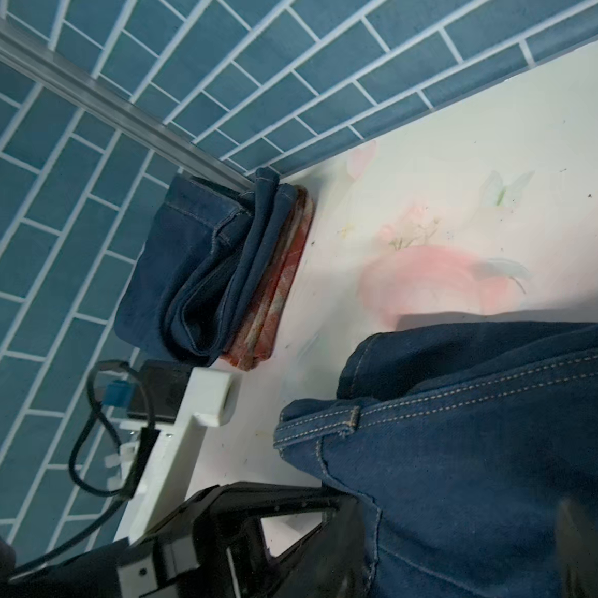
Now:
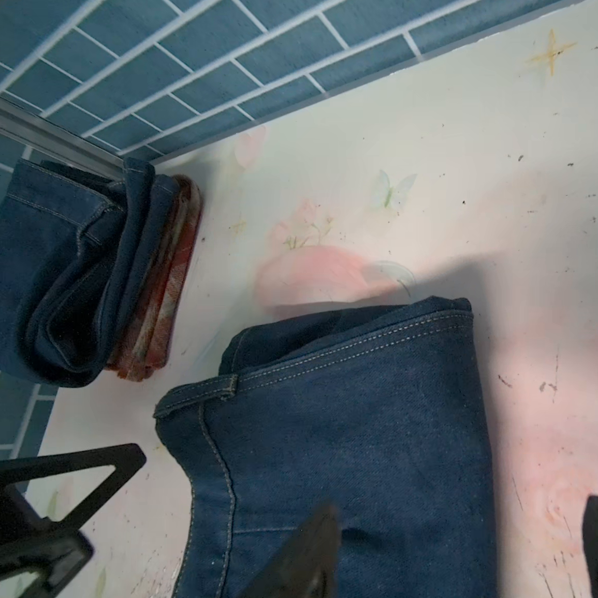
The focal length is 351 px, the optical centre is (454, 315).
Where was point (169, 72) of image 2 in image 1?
[299, 97]
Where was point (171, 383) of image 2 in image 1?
[273, 374]
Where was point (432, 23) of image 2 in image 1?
[551, 28]
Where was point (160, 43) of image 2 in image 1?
[296, 70]
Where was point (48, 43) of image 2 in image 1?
[209, 77]
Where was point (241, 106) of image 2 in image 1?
[354, 126]
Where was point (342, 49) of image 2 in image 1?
[456, 63]
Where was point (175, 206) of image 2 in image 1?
[292, 213]
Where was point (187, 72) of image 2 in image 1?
[313, 96]
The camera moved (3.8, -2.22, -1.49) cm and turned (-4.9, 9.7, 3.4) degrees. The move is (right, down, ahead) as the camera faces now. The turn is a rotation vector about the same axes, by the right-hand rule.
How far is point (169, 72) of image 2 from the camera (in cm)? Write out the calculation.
In image 1: (299, 97)
Lens distortion: small, but non-square pixels can throw off triangulation
Depth by eye ≈ 38.6 cm
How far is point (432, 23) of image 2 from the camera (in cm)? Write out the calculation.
In image 1: (551, 28)
Lens distortion: small, but non-square pixels can throw off triangulation
Depth by eye ≈ 30.3 cm
